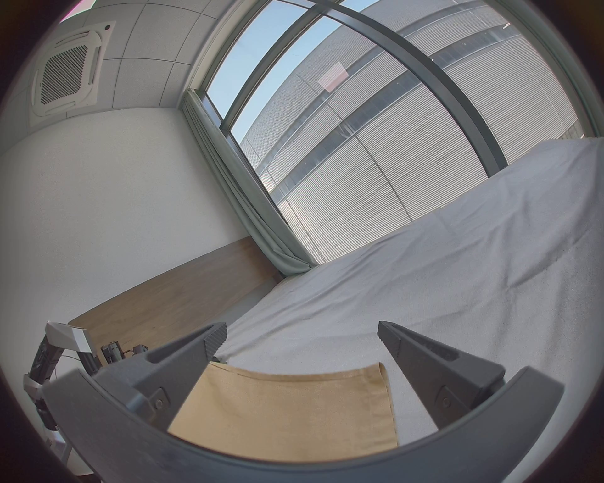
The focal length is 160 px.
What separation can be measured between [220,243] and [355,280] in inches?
40.86

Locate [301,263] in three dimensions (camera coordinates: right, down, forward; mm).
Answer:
(-1, 152, 1185)

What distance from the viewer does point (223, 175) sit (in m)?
1.258

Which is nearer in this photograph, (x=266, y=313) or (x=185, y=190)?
(x=266, y=313)

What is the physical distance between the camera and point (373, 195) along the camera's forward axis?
904 mm

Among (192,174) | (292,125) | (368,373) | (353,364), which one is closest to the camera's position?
(368,373)

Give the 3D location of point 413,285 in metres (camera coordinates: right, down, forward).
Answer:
(0.243, 0.093, 0.304)

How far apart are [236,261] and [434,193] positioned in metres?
1.359

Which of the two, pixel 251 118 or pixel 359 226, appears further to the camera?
pixel 251 118

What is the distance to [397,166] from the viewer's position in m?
0.789

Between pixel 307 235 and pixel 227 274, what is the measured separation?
25.43 inches

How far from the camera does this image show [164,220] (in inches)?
37.25

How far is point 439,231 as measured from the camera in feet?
1.418

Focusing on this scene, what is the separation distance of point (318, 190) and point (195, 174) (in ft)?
3.660

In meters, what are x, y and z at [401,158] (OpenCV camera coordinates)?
(0.560, -0.470, 0.759)

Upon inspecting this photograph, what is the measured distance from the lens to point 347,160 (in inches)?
36.30

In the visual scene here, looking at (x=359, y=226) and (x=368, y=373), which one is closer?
(x=368, y=373)

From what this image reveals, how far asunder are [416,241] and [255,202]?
107.3cm

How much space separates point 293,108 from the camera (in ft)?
3.270

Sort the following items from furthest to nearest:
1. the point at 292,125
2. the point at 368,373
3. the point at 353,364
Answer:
the point at 292,125
the point at 353,364
the point at 368,373

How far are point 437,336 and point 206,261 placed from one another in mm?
1204

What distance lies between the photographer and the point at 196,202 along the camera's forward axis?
3.844ft

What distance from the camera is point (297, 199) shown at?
1.195 m
